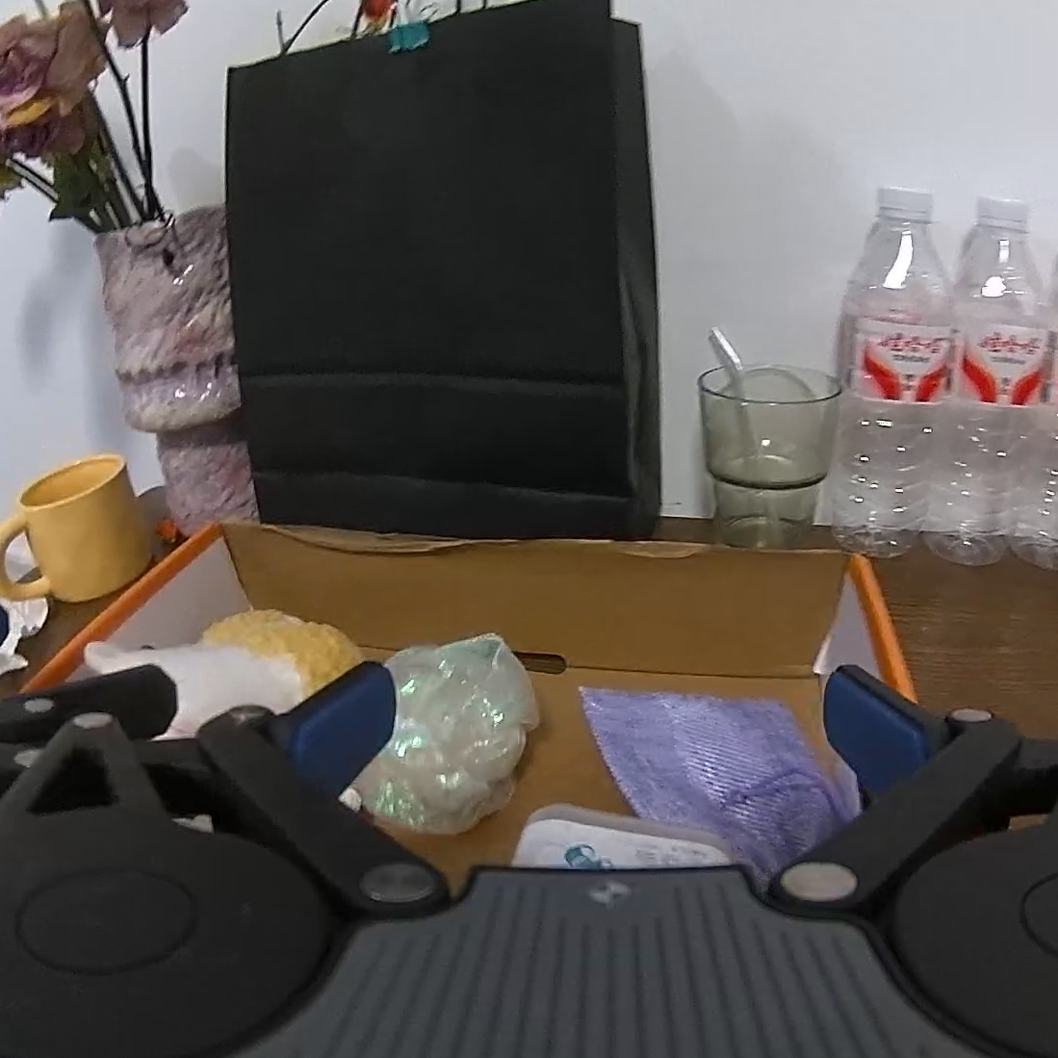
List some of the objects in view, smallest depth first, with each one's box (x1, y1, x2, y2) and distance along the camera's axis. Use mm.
1. yellow and white plush toy: [85, 610, 362, 737]; 243 mm
2. iridescent plastic bag: [354, 634, 539, 835]; 251 mm
3. purple bubble wrap pouch: [581, 688, 854, 885]; 251 mm
4. orange cardboard box: [27, 525, 914, 883]; 327 mm
5. clear plastic water bottle: [925, 198, 1047, 565]; 371 mm
6. clear plastic water bottle: [830, 189, 954, 557]; 371 mm
7. pink textured vase: [96, 207, 257, 533]; 390 mm
8. glass cup: [699, 365, 840, 548]; 393 mm

